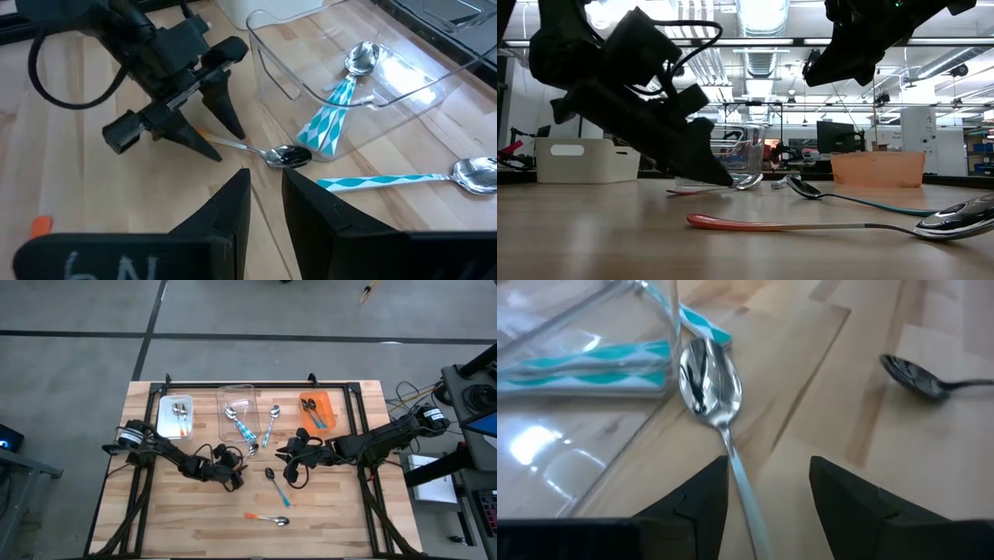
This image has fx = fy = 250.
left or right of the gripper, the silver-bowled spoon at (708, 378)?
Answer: Left.
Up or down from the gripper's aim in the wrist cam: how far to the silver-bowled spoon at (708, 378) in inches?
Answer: Up 1.2 in.
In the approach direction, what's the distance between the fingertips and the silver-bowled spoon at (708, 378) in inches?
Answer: 1.8 in.
